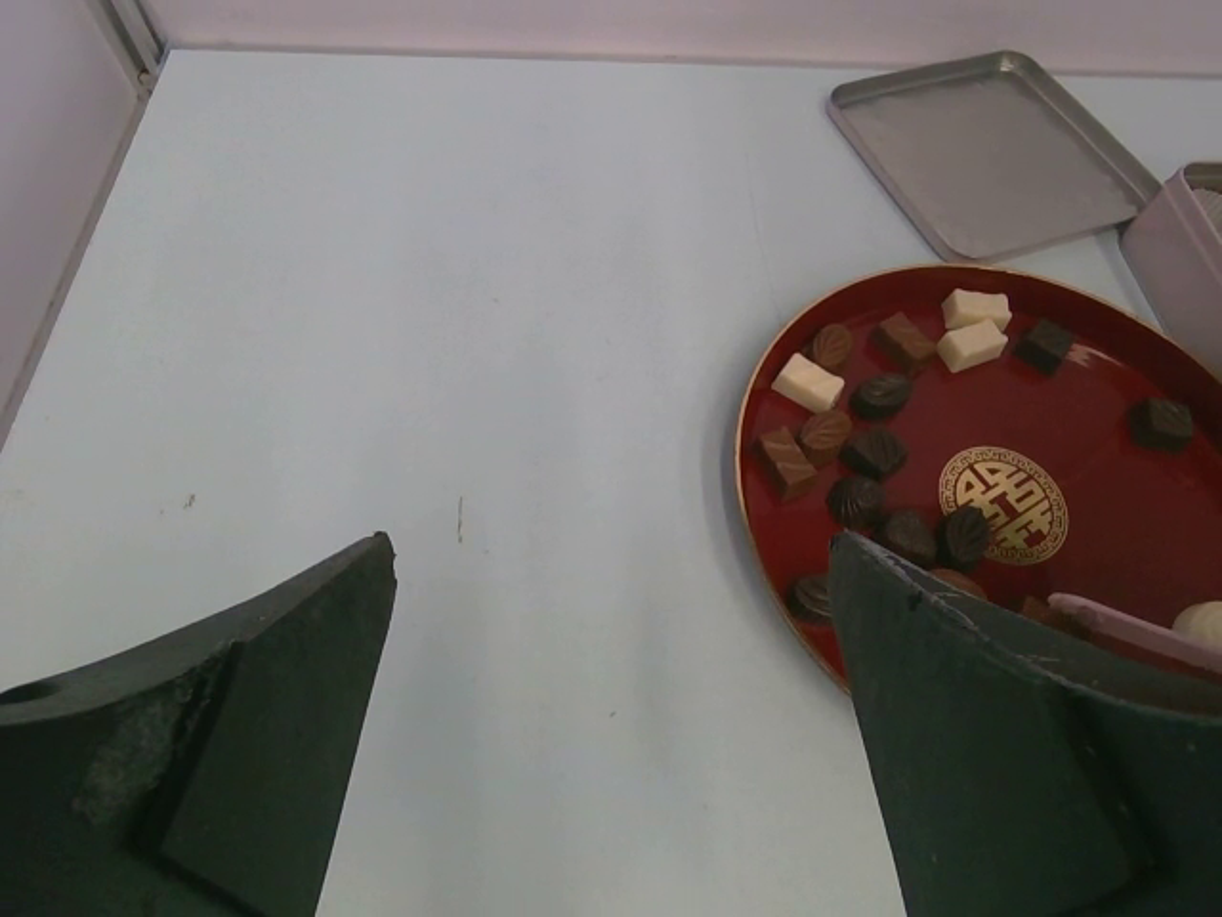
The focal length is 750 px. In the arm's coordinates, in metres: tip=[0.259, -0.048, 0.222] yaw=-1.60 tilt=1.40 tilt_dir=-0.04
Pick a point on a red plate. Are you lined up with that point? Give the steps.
Red plate: at (1131, 535)
Where the gripper would land if lowered straight down: (595, 742)
Offset right in the picture: about 0.286 m
Offset up in the picture: about 0.104 m
Picture right, in the arm's axes = (cos(yaw), sin(yaw)) = (cos(-1.60), sin(-1.60)) = (-0.029, -1.000)
Picture up, in the arm's axes = (-sin(yaw), cos(yaw)) = (1.000, -0.029)
Move = offset right * picture right + offset up * picture up = 0.286 * (-0.029, -1.000) + 0.104 * (1.000, -0.029) = (0.096, -0.289) m
Target = tip + move = (0.259, -0.048) + (0.096, -0.289) = (0.355, -0.337) m
Length of the move = sqrt(0.096^2 + (-0.289)^2) = 0.305 m
Lined up (within 0.02 m)? 0.305 >= 0.02, so no
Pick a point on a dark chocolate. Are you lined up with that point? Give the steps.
Dark chocolate: at (1159, 425)
Where the gripper would land if lowered straight down: (595, 742)
Offset right in the picture: about 0.313 m
Offset up in the picture: about 0.165 m
Picture right, in the arm's axes = (cos(yaw), sin(yaw)) = (cos(-1.60), sin(-1.60)) = (-0.029, -1.000)
Picture up, in the arm's axes = (-sin(yaw), cos(yaw)) = (1.000, -0.029)
Move = offset right * picture right + offset up * picture up = 0.313 * (-0.029, -1.000) + 0.165 * (1.000, -0.029) = (0.156, -0.318) m
Target = tip + move = (0.259, -0.048) + (0.156, -0.318) = (0.415, -0.366) m
Length of the move = sqrt(0.156^2 + (-0.318)^2) = 0.354 m
Lined up (within 0.02 m)? 0.354 >= 0.02, so no
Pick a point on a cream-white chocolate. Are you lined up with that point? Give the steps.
Cream-white chocolate: at (804, 383)
Where the gripper would land if lowered straight down: (595, 742)
Offset right in the picture: about 0.115 m
Offset up in the picture: about 0.188 m
Picture right, in the arm's axes = (cos(yaw), sin(yaw)) = (cos(-1.60), sin(-1.60)) = (-0.029, -1.000)
Picture up, in the arm's axes = (-sin(yaw), cos(yaw)) = (1.000, -0.029)
Move = offset right * picture right + offset up * picture up = 0.115 * (-0.029, -1.000) + 0.188 * (1.000, -0.029) = (0.185, -0.120) m
Target = tip + move = (0.259, -0.048) + (0.185, -0.120) = (0.444, -0.168) m
Length of the move = sqrt(0.185^2 + (-0.120)^2) = 0.221 m
Lined up (within 0.02 m)? 0.221 >= 0.02, so no
